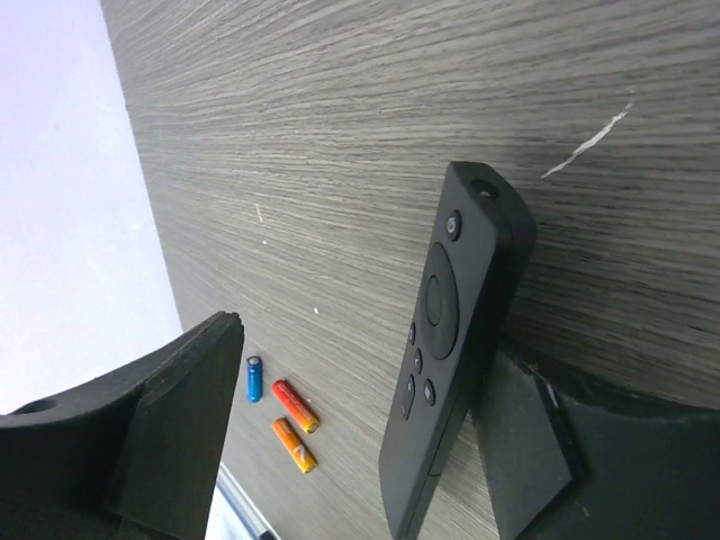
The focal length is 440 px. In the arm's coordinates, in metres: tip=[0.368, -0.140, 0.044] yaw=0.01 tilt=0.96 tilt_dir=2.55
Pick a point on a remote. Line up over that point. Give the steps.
Remote: pixel (484, 231)
Spot straight below the gripper: (417, 298)
Offset right in the picture ≈ 0.053 m
Offset up in the picture ≈ 0.049 m
Picture right, in the arm's axes = (cos(yaw), sin(yaw)) = (cos(0.01), sin(0.01)) = (1.000, 0.010)
Picture up, in the arm's axes = (-sin(yaw), cos(yaw)) = (-0.010, 1.000)
Move = offset right × picture right + offset up × picture up = 0.053 × (1.000, 0.010) + 0.049 × (-0.010, 1.000) = (0.053, 0.050) m
New position = tip + move = (0.368, -0.140) + (0.053, 0.050) = (0.421, -0.090) m
Length of the move = √(0.053² + 0.050²) = 0.073 m
Lined up already (within 0.02 m)? 0.073 ≥ 0.02, so no
